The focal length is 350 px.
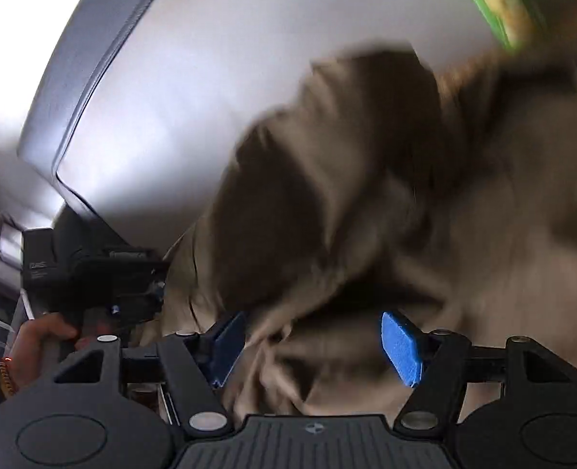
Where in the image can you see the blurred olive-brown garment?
(474, 217)

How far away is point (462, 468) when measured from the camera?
4.2cm

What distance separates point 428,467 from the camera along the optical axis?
0.044 metres

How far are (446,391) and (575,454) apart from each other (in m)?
0.031

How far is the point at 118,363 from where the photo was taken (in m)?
0.075

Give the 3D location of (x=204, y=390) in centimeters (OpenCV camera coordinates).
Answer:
(-1.8, 3.2, 6.8)

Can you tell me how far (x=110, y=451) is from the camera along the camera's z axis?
0.045m

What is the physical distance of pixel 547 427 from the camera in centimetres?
4.4

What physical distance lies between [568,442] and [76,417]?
0.089 metres

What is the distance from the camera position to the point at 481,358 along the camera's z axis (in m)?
0.078

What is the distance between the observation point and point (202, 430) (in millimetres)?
55

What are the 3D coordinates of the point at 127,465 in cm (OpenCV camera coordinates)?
(-2.6, 3.6, 4.3)

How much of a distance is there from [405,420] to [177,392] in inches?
1.81

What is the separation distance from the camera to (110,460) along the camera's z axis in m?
0.043

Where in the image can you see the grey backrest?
[190, 77]

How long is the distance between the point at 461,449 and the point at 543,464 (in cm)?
1.5
